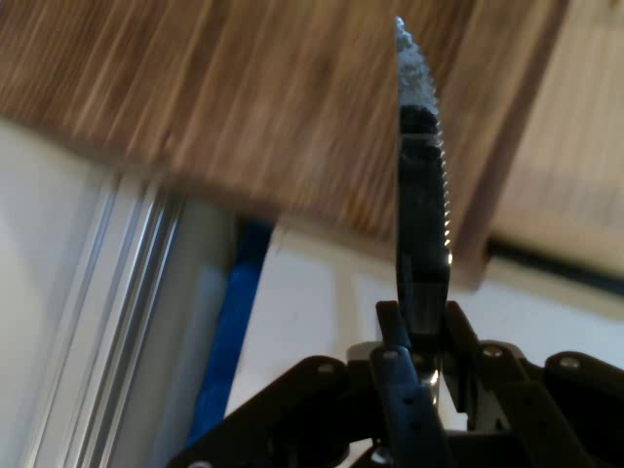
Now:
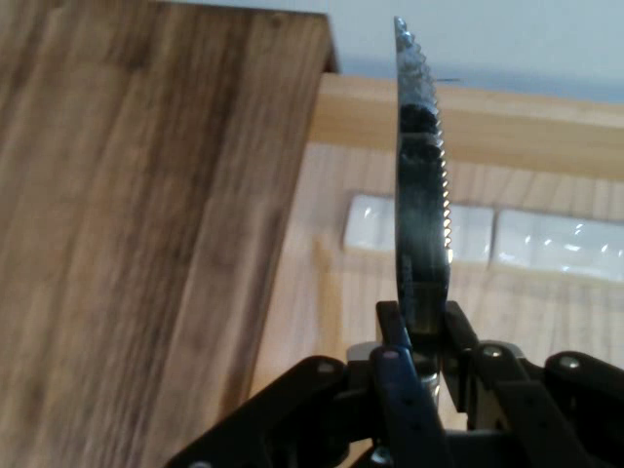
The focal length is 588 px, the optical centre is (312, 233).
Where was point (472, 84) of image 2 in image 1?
out of view
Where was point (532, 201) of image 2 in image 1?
out of view
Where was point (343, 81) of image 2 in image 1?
out of view
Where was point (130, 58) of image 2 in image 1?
out of view
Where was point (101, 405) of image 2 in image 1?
[384, 86]
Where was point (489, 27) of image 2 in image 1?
out of view
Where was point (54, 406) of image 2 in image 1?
[335, 86]
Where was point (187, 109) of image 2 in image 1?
out of view
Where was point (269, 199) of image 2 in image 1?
out of view
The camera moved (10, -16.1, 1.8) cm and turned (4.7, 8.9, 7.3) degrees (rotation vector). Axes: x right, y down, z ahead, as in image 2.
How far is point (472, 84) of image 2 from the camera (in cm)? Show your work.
Match in image 1: out of view, so can't triangulate
Depth by eye ≈ 43.6 cm
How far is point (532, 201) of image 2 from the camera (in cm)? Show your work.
Match in image 1: out of view, so can't triangulate
Depth by eye ≈ 44.6 cm
